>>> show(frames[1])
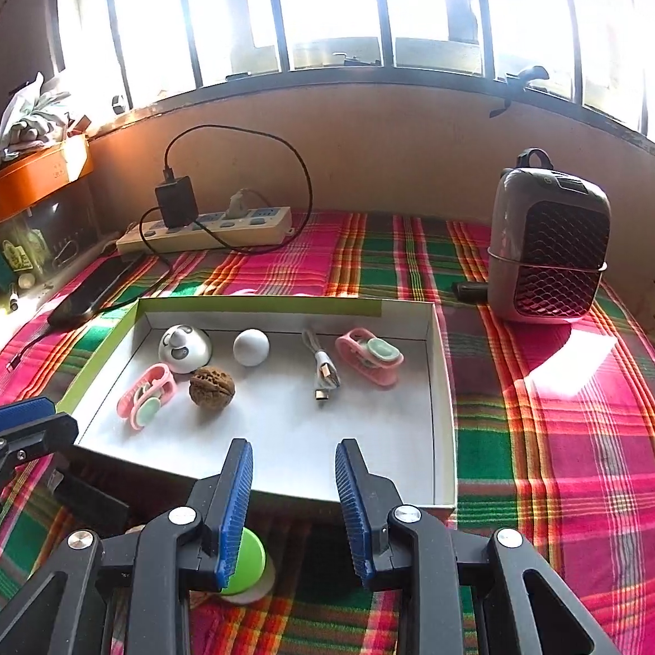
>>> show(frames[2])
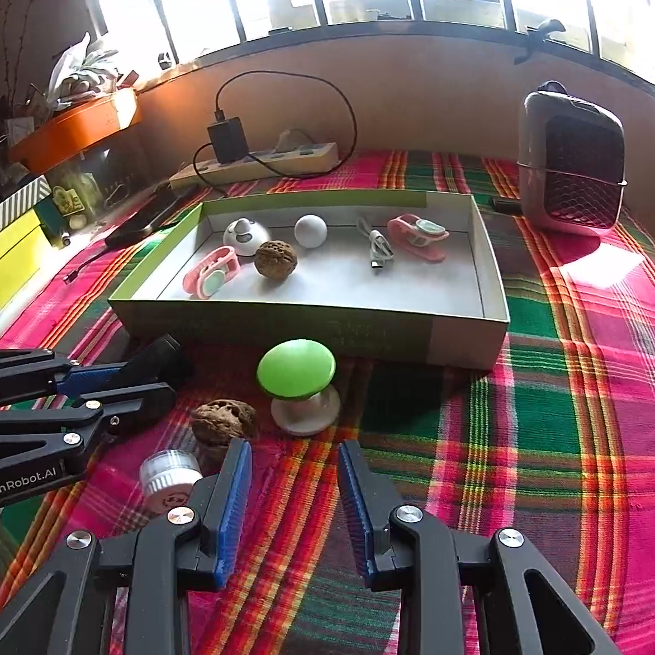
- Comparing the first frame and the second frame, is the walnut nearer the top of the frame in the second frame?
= yes
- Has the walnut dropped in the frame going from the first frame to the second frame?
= no
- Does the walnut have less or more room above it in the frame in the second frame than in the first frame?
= less
